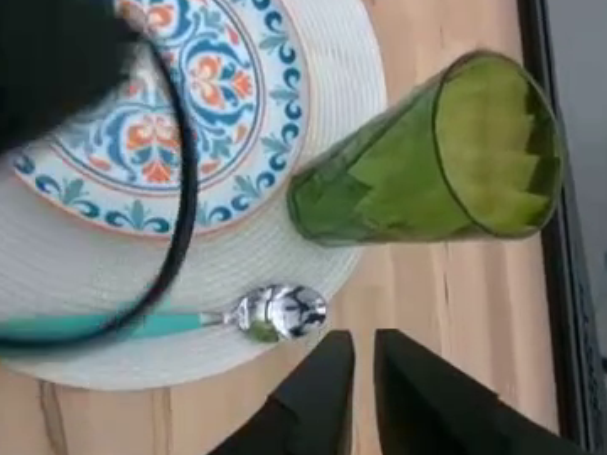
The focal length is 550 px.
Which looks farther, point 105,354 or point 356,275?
point 356,275

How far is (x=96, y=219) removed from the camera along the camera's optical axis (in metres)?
0.30

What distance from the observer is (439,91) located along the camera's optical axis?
24.3 cm

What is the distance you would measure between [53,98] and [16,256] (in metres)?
0.20

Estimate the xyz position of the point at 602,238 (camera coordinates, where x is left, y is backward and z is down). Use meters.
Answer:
(-1.095, -1.980, 0.041)

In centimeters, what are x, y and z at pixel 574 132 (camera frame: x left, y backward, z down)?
(-97.8, -198.0, -34.2)

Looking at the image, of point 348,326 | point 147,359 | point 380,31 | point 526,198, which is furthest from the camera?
point 380,31

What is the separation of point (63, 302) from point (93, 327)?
0.02m

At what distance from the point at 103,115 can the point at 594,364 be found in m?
0.48

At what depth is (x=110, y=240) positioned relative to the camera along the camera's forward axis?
0.31m

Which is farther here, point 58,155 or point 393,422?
point 58,155

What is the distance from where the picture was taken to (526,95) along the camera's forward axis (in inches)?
11.06

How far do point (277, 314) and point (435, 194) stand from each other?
0.487ft

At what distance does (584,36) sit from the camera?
2.09 metres

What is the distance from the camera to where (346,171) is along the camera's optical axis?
1.014 feet

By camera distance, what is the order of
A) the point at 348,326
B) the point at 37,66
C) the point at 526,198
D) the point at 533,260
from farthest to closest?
1. the point at 533,260
2. the point at 348,326
3. the point at 526,198
4. the point at 37,66

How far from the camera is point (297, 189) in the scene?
36.9 centimetres

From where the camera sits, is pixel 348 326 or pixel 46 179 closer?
pixel 46 179

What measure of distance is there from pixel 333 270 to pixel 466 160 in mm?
124

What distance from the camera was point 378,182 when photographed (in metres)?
0.28

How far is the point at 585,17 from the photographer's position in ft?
6.93

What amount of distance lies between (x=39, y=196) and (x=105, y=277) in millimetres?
56

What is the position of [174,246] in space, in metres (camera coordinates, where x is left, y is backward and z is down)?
(0.076, -0.324, 0.012)
